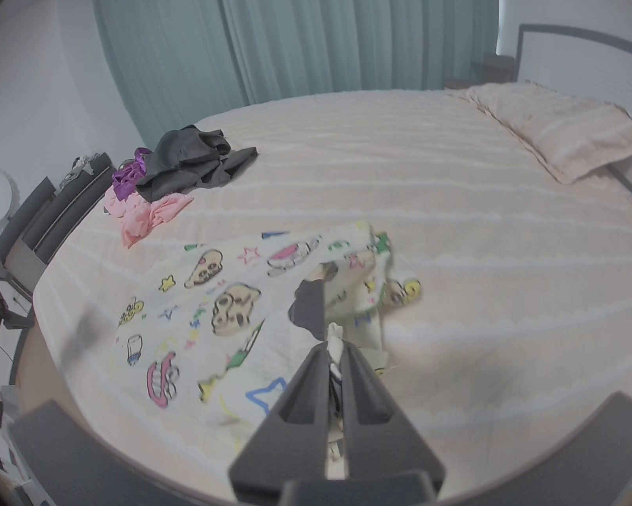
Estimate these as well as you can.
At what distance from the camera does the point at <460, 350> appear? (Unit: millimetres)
About 144 millimetres from the camera.
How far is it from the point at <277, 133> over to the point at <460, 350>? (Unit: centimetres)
Estimated: 65.8 centimetres.
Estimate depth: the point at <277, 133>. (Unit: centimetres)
I'd say 55.7 centimetres.
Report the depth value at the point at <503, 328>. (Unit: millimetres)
Somewhere near 141 millimetres.
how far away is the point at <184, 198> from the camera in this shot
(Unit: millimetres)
Estimated at 391 millimetres.
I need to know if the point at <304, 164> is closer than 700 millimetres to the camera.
Yes
